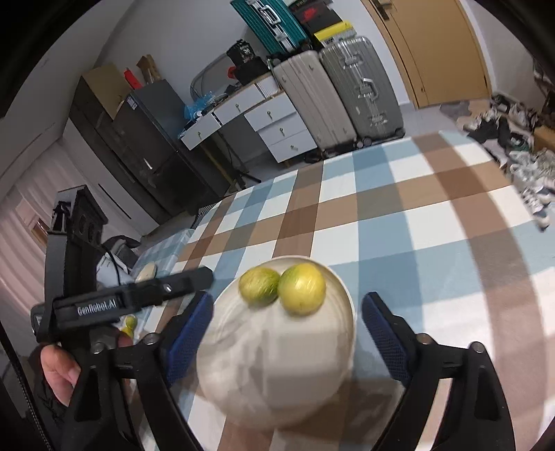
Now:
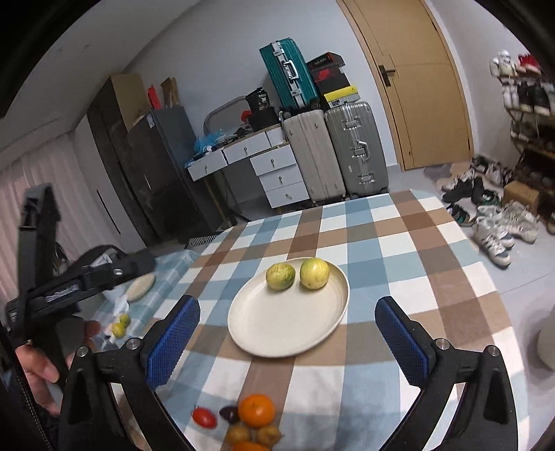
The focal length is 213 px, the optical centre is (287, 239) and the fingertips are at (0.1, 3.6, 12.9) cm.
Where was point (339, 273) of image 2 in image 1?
[338, 287]
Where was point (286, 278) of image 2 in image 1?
[265, 292]
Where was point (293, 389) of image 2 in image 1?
out of view
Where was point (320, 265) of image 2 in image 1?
[308, 280]
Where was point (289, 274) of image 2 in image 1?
[270, 285]
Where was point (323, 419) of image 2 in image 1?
out of view
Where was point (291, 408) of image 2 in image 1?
out of view
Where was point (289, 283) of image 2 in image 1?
[272, 297]
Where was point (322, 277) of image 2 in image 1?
[312, 299]
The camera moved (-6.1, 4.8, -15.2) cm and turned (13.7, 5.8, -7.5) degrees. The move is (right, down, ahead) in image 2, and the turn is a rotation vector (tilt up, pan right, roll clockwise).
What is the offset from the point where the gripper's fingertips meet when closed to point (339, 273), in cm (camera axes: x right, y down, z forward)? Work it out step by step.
Match in image 1: (338, 287)
Lens distortion: small
With the camera's turn undone = (338, 287) rotated by (-13.7, -5.8, 7.5) degrees = (309, 349)
Shift in y = 349 - 273 = 76 px
Pixels from centre = 349 - 239 = 110 px
Depth = (focal length · move down - pixels from centre · move ahead) / shift = (213 · 4.8 - 110 · (-15.2)) / 76 = (1022.4 - (-1672)) / 76 = 2694.4 / 76 = 35.5 cm
Right of the camera ≈ 8.8 cm
Down from the camera ≈ 5.8 cm
Offset = (right, down, depth) - fingertips = (8.8, 5.8, 35.5) - (0.1, 3.6, 12.9) = (8.7, 2.2, 22.6) cm
Is that point where the fingertips would close? no
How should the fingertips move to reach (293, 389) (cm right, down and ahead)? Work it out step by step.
Match in image 1: out of view, so can't triangulate
Depth by eye ≈ 21.9 cm
Right of the camera ≈ 0.8 cm
Down from the camera ≈ 18.7 cm
Offset = (right, down, depth) - fingertips = (0.8, 18.7, 21.9) - (0.1, 3.6, 12.9) = (0.7, 15.1, 9.0) cm
Is that point where the fingertips would close? no
